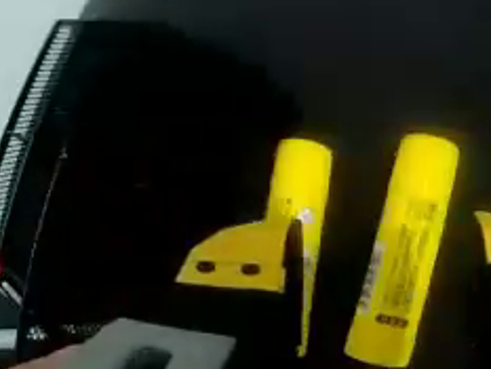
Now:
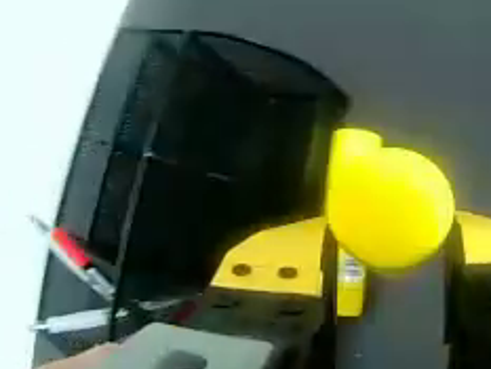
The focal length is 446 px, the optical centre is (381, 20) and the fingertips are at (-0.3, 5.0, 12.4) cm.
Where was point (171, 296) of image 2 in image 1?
[88, 315]
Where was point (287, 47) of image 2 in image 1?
[240, 51]
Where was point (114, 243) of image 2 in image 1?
[26, 255]
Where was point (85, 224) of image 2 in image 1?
out of view
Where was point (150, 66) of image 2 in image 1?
[79, 64]
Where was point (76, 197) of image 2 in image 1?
out of view
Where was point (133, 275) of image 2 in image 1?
[45, 291]
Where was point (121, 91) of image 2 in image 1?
[48, 91]
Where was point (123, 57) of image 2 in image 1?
[55, 54]
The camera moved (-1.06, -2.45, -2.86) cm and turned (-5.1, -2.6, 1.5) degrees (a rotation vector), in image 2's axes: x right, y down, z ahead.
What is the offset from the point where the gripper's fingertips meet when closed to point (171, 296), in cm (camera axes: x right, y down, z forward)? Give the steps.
Same point in image 1: (88, 315)
Lens distortion: too large to triangulate
Depth by eye ≈ 20.7 cm
Right of the camera ≈ -12.5 cm
Down from the camera ≈ 16.5 cm
From the fingertips = (right, down, depth) − fingertips = (-12.5, 16.5, 20.7) − (-0.3, 5.0, 12.4) = (-12.2, 11.5, 8.3) cm
Is that point where the fingertips would close? no
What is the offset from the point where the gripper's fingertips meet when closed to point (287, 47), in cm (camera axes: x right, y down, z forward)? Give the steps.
Same point in image 1: (240, 51)
Lens distortion: small
Corrected for the turn = (240, 51) rotated by (5.1, 2.6, -1.5) degrees = (263, 14)
Shift in y = 14 − 47 = -33 px
Pixels from centre = 14 − 20 = -6 px
Depth = (focal length × move down − pixels from centre × move ahead) / shift = (446 × (-2.45) − (-6) × (-2.86)) / (-33) = (-1092.7 − 17.16) / (-33) = -1109.86 / (-33) = 33.6 cm
Right of the camera = (x − centre x) × depth / focal length = (287 − 381) × 33.6 / 446 = -7.1 cm
Down from the camera = (y − centre y) × depth / focal length = (47 − 20) × 33.6 / 446 = 2.0 cm
From the fingertips = (right, down, depth) − fingertips = (-7.1, 2.0, 33.6) − (-0.3, 5.0, 12.4) = (-6.8, -3.0, 21.2) cm
Is that point where the fingertips would close? no
